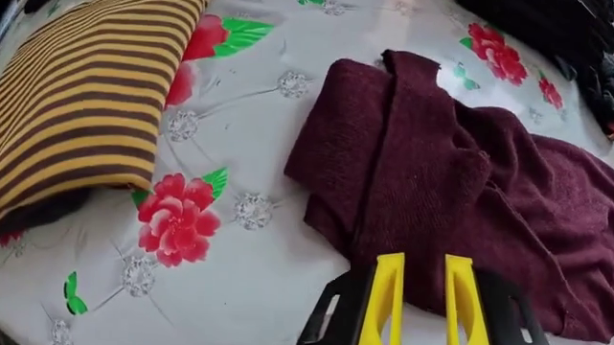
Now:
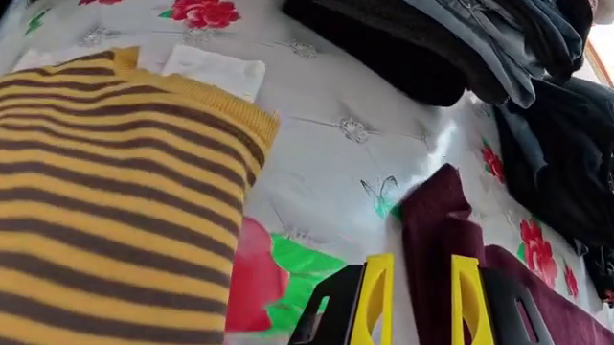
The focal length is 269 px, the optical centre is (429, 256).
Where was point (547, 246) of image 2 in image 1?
[511, 51]
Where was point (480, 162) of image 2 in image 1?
out of view
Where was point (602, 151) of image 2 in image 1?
out of view
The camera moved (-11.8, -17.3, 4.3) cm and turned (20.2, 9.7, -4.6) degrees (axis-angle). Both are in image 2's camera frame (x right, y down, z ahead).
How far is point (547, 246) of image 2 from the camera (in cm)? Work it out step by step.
Match in image 1: (511, 51)
Lens distortion: too large to triangulate
Estimated depth ≈ 45.2 cm
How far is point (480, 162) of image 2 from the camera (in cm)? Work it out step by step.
Match in image 1: out of view, so can't triangulate
Estimated depth ≈ 36.7 cm
